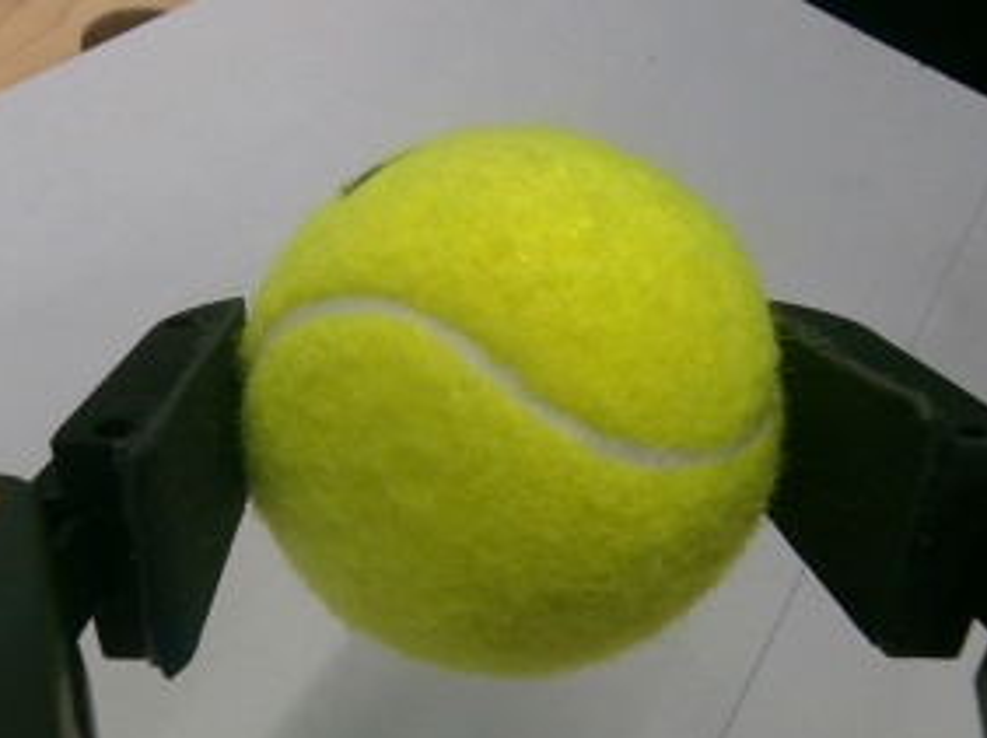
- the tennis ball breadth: 65 millimeters.
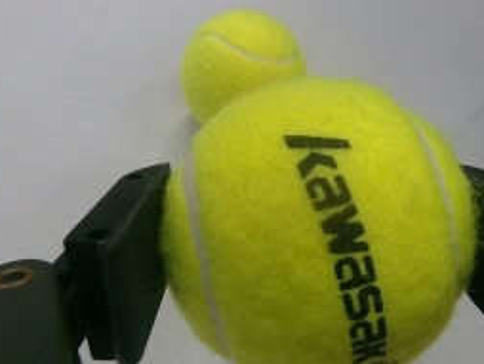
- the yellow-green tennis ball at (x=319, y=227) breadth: 65 millimeters.
